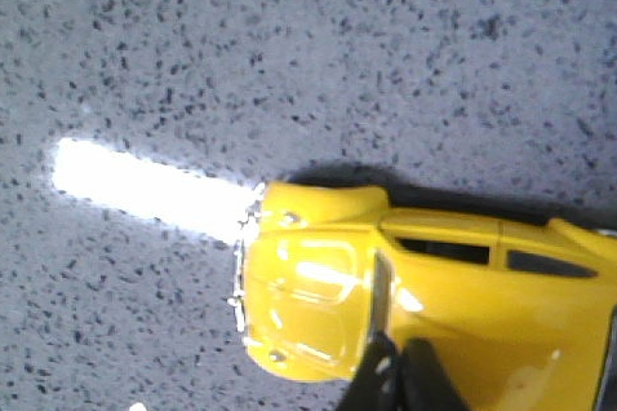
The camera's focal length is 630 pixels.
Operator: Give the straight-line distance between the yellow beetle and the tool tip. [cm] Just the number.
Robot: 1.9
